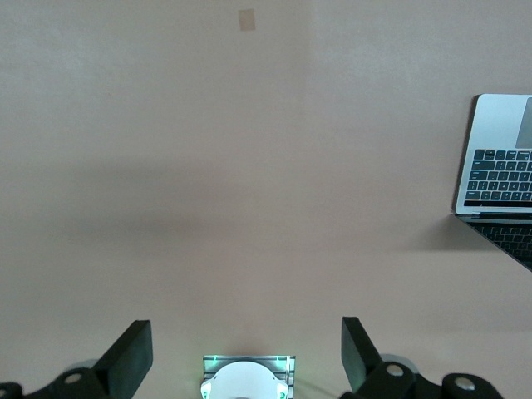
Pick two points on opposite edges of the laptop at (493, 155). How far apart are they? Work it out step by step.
True size ≈ 24.6 cm
Edge pixels: (493, 94), (493, 243)
Apparent size = 243 − 94 = 149 px
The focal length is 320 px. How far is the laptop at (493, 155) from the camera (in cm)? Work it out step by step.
Depth = focal length × true size / apparent size = 320 × 24.6 / 149 = 52.8 cm
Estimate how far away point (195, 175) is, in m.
0.564
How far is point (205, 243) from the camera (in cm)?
60.2
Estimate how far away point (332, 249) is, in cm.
60.9
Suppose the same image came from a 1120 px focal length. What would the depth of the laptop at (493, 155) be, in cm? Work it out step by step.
Depth = focal length × true size / apparent size = 1120 × 24.6 / 149 = 184.9 cm
